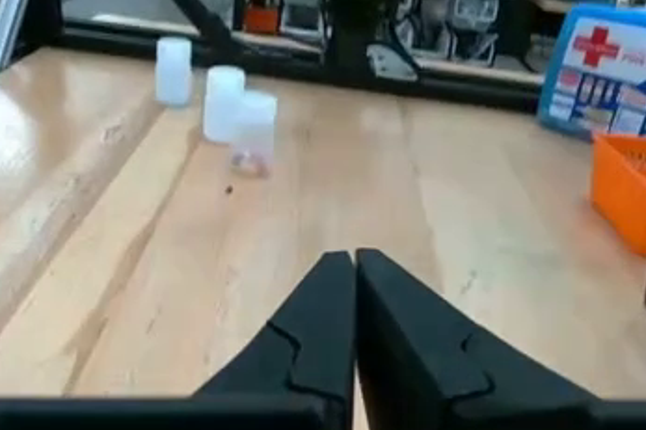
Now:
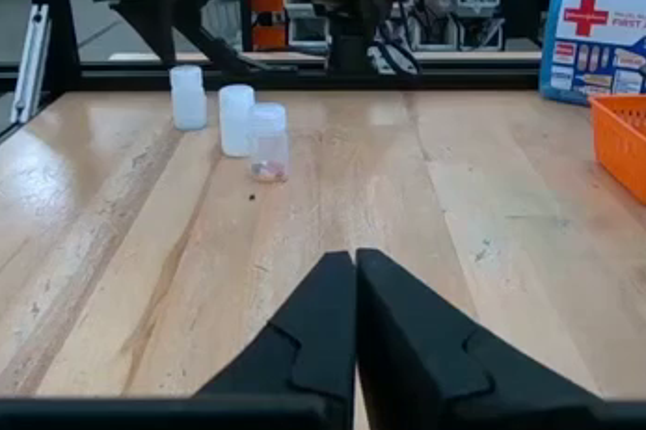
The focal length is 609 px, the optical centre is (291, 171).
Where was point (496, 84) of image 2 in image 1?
[493, 103]
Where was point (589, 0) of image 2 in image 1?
[601, 32]
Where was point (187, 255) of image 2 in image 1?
[151, 247]
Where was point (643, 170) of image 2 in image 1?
[645, 218]
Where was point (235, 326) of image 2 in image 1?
[196, 335]
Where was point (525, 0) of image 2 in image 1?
[519, 20]
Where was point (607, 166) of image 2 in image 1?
[603, 208]
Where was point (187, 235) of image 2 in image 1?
[154, 223]
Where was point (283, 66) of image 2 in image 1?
[277, 52]
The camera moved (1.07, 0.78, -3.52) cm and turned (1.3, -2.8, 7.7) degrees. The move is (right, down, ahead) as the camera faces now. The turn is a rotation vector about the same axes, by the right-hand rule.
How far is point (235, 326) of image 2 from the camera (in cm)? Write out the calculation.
Match in image 1: (196, 335)
Lens distortion: small
With the camera's turn undone = (196, 335) rotated by (-1.3, 2.8, -7.7) degrees = (249, 358)
Disparity in y = 358 - 326 = 32 px
Pixels from centre = 358 - 171 = 187 px
Depth = (focal length × move down - pixels from centre × move ahead) / disparity = (609 × 0.78 - 187 × (-3.52)) / 32 = (475.02 - (-658.24)) / 32 = 1133.26 / 32 = 35.4 cm
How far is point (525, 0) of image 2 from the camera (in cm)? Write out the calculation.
Match in image 1: (519, 20)
Lens distortion: small
With the camera's turn undone = (519, 20) rotated by (-1.3, 2.8, -7.7) degrees = (530, 0)
Disparity in x = 530 - 525 = 5 px, too small to triangulate
Depth by eye ≈ 246.4 cm
